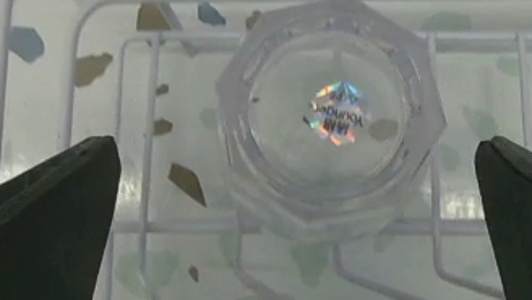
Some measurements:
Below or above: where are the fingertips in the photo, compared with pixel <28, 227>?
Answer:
above
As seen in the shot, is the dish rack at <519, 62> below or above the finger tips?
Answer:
above
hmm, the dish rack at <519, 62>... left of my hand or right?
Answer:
right
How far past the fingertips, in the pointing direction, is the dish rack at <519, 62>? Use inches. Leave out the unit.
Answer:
2.7
